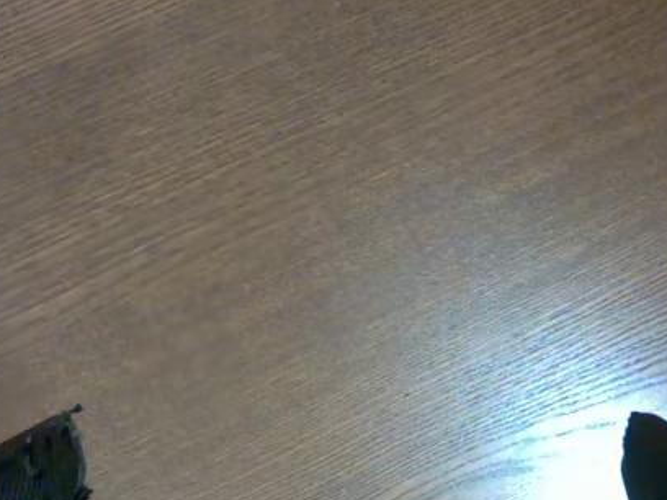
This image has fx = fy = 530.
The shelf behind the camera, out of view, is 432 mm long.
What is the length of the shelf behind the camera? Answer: The shelf behind the camera is 432 mm long.
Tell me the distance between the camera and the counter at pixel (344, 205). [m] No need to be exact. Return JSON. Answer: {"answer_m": 0.25}
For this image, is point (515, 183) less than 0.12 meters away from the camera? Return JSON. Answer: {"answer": false}
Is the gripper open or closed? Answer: The gripper is open.
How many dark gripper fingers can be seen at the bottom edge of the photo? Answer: Two dark gripper fingers can be seen.
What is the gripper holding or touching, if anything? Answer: The gripper doesn't appear to be holding anything.
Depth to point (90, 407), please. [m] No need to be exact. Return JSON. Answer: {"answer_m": 0.24}
